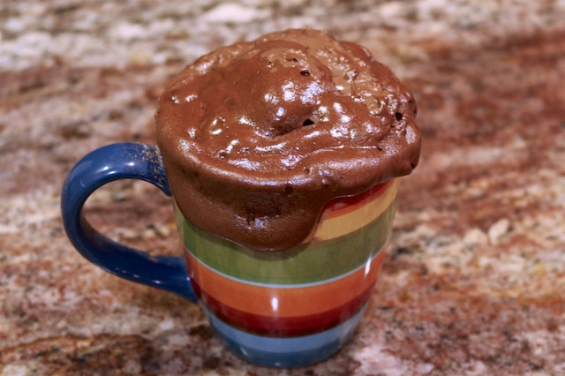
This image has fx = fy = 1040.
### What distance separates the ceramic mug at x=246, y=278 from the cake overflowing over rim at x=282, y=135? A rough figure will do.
approx. 55 mm

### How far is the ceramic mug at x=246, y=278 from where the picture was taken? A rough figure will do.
approx. 381 mm

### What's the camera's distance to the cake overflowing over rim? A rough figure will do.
approx. 368 mm

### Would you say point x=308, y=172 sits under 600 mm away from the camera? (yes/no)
yes

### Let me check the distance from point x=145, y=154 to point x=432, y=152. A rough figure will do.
approx. 204 mm

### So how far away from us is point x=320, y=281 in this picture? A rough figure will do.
approx. 383 mm

